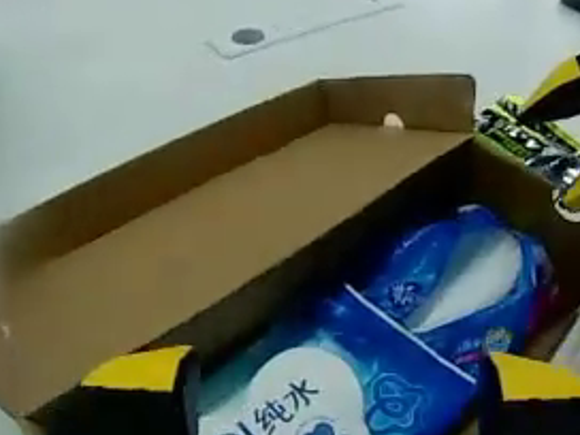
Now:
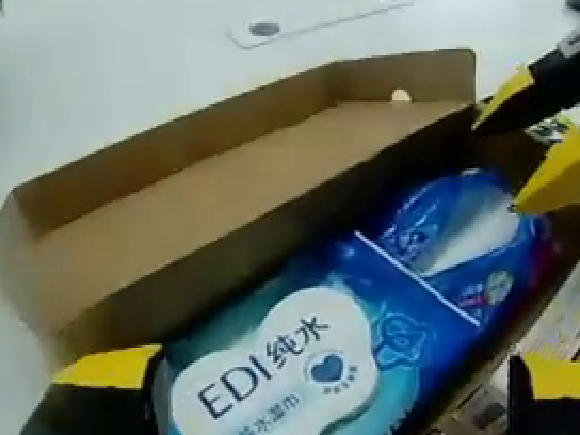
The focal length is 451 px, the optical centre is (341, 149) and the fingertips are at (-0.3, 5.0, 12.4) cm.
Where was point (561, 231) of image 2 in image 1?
[563, 275]
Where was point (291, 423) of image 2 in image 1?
out of view
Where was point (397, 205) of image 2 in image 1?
[390, 252]
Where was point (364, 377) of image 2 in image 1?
out of view
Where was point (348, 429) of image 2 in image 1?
out of view
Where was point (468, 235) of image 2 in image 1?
[465, 284]
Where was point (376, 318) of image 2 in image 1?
[368, 379]
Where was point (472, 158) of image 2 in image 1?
[470, 193]
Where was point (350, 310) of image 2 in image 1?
[341, 371]
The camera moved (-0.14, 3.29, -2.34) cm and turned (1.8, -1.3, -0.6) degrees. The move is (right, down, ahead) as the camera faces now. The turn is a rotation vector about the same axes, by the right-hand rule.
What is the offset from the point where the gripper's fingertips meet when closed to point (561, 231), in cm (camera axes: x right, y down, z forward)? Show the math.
In image 1: (563, 275)
Lens distortion: too large to triangulate
Estimated depth ≈ 26.1 cm
Right of the camera ≈ 14.1 cm
Down from the camera ≈ 5.2 cm
Offset = (right, down, depth) − fingertips = (14.1, 5.2, 26.1) − (-0.3, 5.0, 12.4) = (14.4, 0.2, 13.7) cm
Would the fingertips close on that exact spot? no
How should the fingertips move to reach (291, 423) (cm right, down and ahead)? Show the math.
In image 1: out of view, so can't triangulate
Estimated depth ≈ 17.3 cm
Right of the camera ≈ -2.2 cm
Down from the camera ≈ 12.2 cm
Offset = (right, down, depth) − fingertips = (-2.2, 12.2, 17.3) − (-0.3, 5.0, 12.4) = (-1.9, 7.2, 4.9) cm
Would the fingertips close on that exact spot? no
